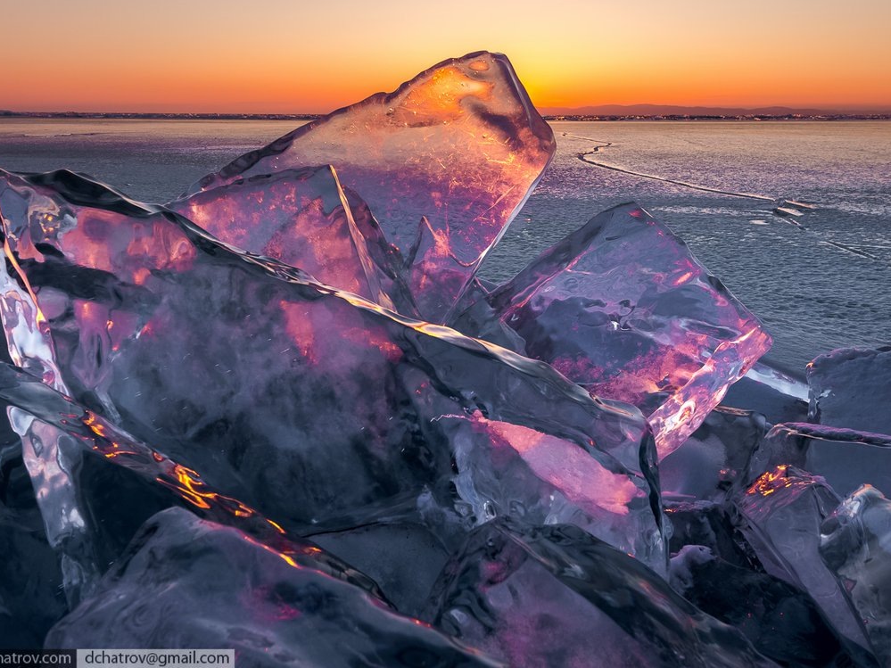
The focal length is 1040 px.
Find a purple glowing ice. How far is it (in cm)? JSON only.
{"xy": [427, 165], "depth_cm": 205.1}
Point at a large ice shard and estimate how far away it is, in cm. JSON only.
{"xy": [280, 365], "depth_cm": 135.8}
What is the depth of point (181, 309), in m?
1.374
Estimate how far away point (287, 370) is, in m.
1.357
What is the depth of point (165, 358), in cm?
136.8
